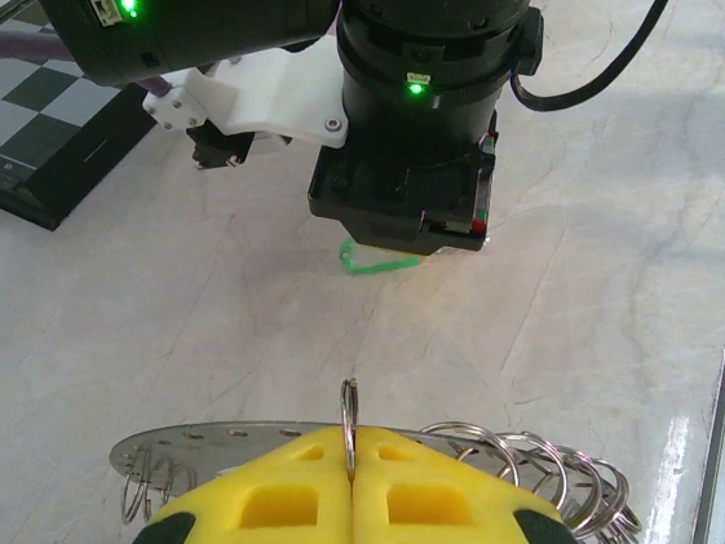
Point (362,166) lies at roughly nineteen centimetres from the camera.
Point (189,40) lies at roughly eleven centimetres from the camera.
Point (334,393) lies at roughly twenty-five centimetres from the camera.
Point (589,119) lies at roughly thirty-five centimetres from the camera.
